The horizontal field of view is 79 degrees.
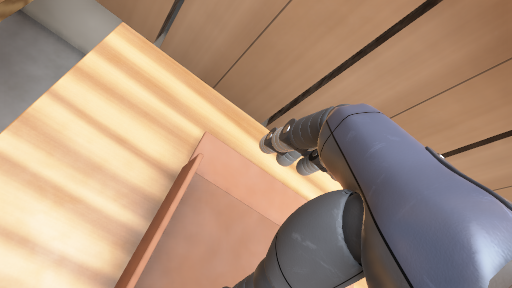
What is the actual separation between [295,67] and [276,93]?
0.117 m

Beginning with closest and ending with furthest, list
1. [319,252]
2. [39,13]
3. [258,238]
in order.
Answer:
[319,252] → [258,238] → [39,13]

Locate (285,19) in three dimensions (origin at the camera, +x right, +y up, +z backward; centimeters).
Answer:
(7.1, 29.8, -74.2)

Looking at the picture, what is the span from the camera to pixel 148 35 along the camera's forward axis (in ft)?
3.004

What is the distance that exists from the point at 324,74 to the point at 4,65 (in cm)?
101.9

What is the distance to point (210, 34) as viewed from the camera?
33.19 inches

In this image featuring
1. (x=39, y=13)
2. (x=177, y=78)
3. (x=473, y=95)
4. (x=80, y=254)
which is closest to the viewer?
(x=80, y=254)

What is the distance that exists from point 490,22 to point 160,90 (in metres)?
0.647

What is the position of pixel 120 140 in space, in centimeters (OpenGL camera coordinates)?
(-14.7, 0.4, -33.5)

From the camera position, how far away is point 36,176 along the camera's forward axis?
0.921ft

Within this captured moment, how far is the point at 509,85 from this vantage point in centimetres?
69.3

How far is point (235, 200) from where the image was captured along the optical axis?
376 millimetres

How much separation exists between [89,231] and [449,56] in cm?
75.8

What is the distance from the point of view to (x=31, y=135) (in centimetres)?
29.1

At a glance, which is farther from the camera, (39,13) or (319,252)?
(39,13)

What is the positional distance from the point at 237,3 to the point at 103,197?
0.602 meters

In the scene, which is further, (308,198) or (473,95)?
(473,95)

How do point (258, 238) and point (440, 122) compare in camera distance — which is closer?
point (258, 238)

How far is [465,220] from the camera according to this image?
6.9 centimetres

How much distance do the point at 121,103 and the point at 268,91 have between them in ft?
2.046

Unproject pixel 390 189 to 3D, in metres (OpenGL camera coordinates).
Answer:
(0.037, -0.013, -0.085)

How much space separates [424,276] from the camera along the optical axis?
0.221ft

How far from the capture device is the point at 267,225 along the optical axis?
1.272ft
